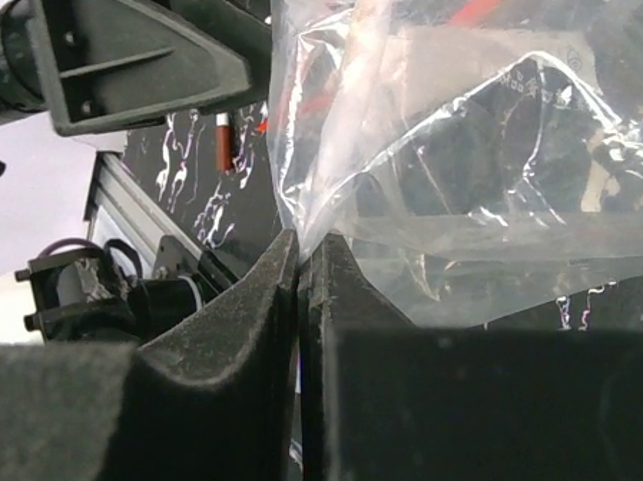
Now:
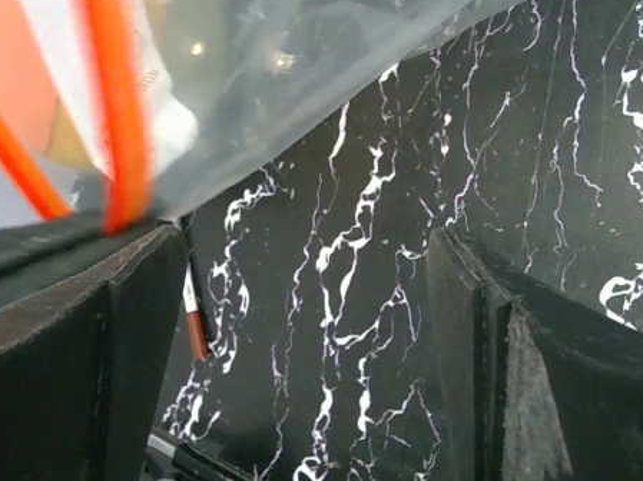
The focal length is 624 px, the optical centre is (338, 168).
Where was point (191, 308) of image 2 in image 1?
[221, 122]
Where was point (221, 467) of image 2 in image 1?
[228, 274]
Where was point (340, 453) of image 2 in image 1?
hidden
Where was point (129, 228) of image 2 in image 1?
moved
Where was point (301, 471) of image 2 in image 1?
hidden
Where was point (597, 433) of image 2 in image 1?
on the gripper
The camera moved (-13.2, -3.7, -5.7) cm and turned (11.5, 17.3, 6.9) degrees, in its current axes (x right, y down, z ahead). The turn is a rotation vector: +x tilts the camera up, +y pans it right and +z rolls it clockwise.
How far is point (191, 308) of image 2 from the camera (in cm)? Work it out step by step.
Same point in image 1: (221, 122)
Lens distortion: small
Without the rotation = (221, 122) rotated by (-11.5, -17.3, -6.9) degrees = (8, 279)
Disparity in x = 8 - 191 = -183 px
Pixels from centre = 8 - 338 = -330 px
Depth = (focal length * move right - pixels from centre * move ahead) / disparity = (624 * (-13.2) - (-330) * (-5.7)) / (-183) = (-8236.8 - 1881) / (-183) = -10117.8 / (-183) = 55.3 cm
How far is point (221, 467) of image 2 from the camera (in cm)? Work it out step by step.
Same point in image 1: (228, 274)
Lens distortion: small
Without the rotation = (228, 274) rotated by (-11.5, -17.3, -6.9) degrees = (26, 457)
Disparity in x = 26 - 221 = -195 px
Pixels from centre = 26 - 338 = -312 px
Depth = (focal length * move right - pixels from centre * move ahead) / disparity = (624 * (-13.2) - (-312) * (-5.7)) / (-195) = (-8236.8 - 1778.4) / (-195) = -10015.2 / (-195) = 51.4 cm
